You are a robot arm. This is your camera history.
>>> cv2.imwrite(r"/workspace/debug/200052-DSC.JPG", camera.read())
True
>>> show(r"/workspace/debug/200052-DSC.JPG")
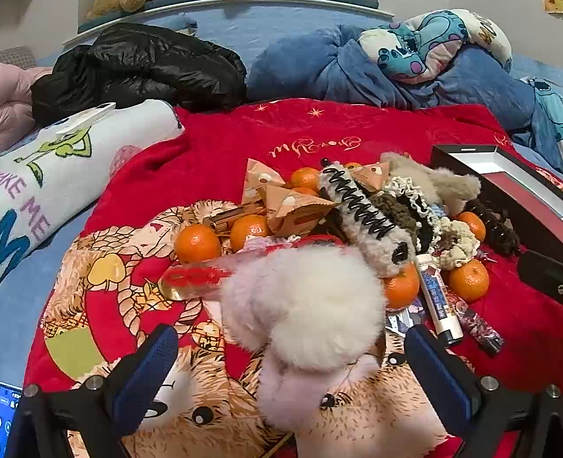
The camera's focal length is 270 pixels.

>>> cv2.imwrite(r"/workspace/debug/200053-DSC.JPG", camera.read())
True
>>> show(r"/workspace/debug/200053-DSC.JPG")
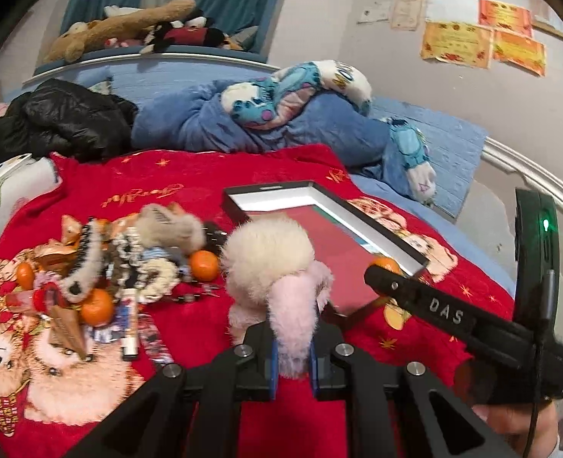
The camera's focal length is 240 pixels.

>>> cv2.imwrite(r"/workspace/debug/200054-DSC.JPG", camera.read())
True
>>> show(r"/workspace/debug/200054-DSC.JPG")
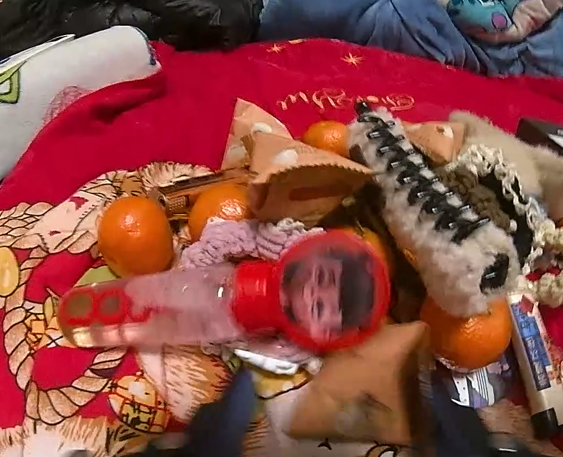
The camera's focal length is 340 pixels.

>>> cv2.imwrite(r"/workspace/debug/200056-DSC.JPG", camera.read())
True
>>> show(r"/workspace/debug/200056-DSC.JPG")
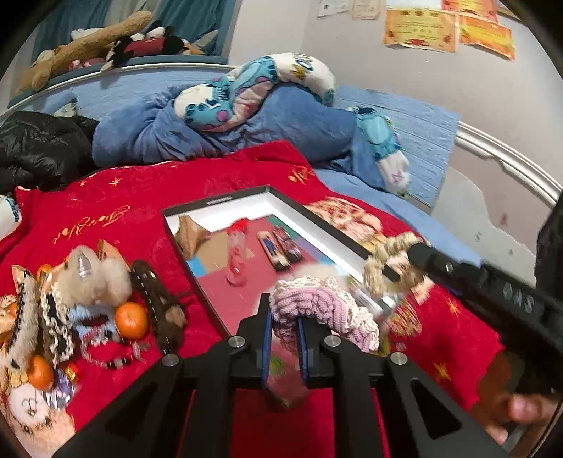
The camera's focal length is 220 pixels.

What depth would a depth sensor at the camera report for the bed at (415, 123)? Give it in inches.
26.2 inches.
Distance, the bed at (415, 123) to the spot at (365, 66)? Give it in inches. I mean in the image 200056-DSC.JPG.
15.8 inches.
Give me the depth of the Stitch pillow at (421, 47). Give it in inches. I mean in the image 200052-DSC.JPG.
23.2 inches.
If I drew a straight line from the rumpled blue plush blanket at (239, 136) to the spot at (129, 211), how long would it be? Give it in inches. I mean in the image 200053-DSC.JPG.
18.8 inches.
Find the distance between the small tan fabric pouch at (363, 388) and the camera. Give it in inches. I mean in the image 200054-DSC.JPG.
4.0 inches.
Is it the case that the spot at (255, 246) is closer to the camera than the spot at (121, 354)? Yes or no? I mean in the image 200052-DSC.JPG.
No.
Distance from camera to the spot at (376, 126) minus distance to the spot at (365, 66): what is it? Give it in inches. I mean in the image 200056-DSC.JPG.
-5.7 inches.
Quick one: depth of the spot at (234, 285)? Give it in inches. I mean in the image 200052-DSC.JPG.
5.9 inches.
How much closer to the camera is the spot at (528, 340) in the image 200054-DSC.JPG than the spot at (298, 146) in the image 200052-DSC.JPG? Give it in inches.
12.4 inches.
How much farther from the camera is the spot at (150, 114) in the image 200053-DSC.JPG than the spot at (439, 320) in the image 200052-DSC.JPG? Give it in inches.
18.3 inches.
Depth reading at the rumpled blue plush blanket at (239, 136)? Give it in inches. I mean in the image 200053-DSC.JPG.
29.0 inches.
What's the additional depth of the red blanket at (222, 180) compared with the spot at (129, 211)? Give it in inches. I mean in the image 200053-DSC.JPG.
6.6 inches.
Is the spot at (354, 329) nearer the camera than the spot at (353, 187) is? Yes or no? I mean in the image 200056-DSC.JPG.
Yes.
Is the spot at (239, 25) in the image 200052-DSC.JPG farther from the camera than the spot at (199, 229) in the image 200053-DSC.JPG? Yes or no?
Yes.
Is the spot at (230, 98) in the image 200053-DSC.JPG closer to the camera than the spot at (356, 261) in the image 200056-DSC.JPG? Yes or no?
No.
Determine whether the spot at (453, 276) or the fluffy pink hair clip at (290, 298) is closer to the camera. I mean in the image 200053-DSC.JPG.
The fluffy pink hair clip at (290, 298).
